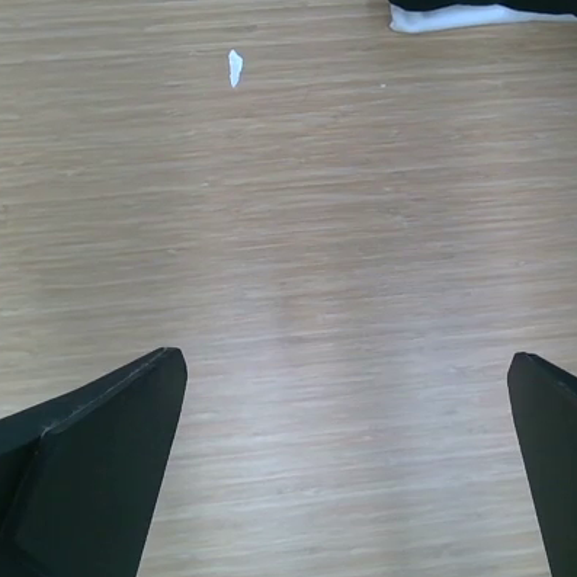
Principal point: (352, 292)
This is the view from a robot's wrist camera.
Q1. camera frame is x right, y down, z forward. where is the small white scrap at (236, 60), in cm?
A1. [-9.1, -18.3, 44.4]

